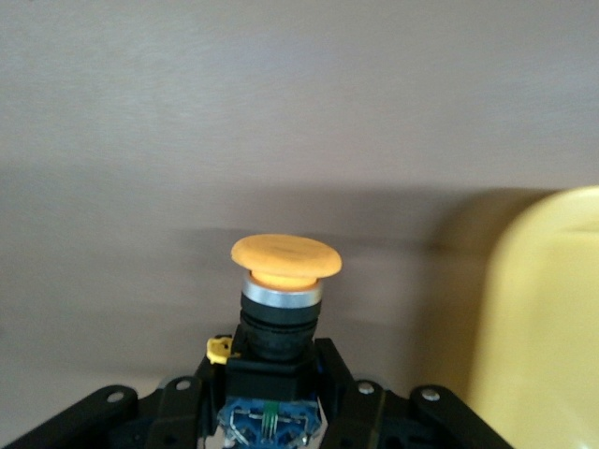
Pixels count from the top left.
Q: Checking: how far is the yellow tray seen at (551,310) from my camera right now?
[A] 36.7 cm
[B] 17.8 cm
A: [B]
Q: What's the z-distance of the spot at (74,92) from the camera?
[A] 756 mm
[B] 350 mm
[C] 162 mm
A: [C]
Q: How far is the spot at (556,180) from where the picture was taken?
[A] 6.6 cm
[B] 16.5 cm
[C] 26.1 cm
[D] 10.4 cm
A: [B]
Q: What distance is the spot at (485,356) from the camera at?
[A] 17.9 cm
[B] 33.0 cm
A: [A]
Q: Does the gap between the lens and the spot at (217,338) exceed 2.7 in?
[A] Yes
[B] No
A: [A]
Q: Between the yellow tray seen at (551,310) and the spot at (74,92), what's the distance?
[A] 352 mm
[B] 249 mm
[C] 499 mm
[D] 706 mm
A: [B]
